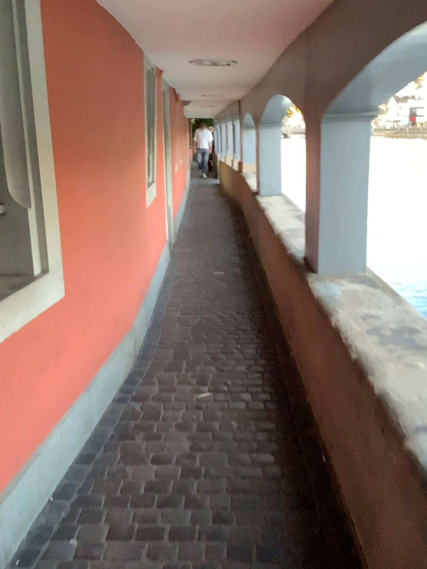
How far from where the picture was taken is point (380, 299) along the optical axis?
2545mm

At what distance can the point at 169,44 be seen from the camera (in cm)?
351

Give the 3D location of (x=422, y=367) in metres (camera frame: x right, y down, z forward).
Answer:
(0.70, 0.28, 1.85)

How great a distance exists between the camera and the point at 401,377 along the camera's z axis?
5.86ft

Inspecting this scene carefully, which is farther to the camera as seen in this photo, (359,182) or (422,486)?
(359,182)

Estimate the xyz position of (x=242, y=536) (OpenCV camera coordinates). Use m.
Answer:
(0.10, 0.88, 1.97)

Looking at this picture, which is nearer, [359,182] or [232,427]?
[232,427]

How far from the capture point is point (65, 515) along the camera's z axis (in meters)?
2.09

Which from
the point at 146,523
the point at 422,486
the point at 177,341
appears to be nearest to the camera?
the point at 422,486

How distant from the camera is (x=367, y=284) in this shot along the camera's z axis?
2.81m

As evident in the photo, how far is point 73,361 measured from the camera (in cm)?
243

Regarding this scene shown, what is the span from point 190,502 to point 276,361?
137cm

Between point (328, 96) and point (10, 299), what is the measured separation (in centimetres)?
174

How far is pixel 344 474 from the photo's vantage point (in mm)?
2063

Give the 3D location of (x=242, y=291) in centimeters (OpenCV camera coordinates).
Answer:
(25, 6, 471)

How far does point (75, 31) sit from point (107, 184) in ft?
2.40

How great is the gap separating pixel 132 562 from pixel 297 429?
3.44 ft

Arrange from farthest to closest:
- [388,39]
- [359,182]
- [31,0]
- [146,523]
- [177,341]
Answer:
[177,341] > [359,182] > [146,523] > [31,0] > [388,39]

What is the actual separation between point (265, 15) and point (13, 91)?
4.45 feet

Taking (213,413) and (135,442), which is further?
(213,413)

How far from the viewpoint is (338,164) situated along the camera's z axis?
302cm

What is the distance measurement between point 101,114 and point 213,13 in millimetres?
733

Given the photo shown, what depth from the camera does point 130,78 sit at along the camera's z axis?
3.02 m
